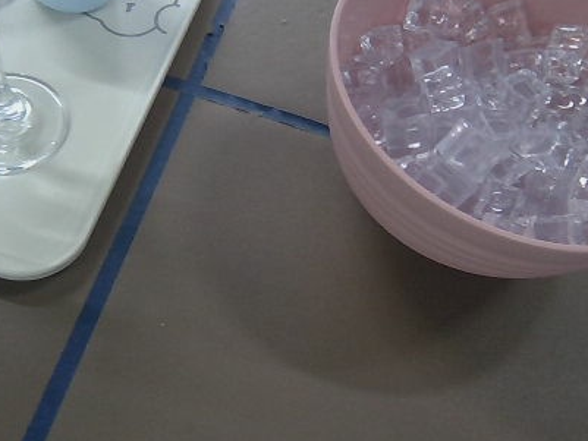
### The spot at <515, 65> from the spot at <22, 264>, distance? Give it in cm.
29.3 cm

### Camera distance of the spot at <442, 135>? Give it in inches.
14.4 in

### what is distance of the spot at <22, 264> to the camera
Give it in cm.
34.0 cm

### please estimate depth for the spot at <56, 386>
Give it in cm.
31.6 cm

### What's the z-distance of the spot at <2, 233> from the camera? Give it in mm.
347 mm

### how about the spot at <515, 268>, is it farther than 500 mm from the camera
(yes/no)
no

